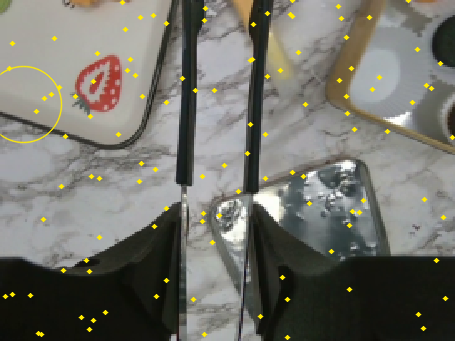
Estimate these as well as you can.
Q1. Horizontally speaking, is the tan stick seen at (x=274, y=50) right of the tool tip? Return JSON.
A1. {"answer": true}

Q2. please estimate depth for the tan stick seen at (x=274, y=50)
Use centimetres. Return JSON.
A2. {"answer_cm": 26.1}

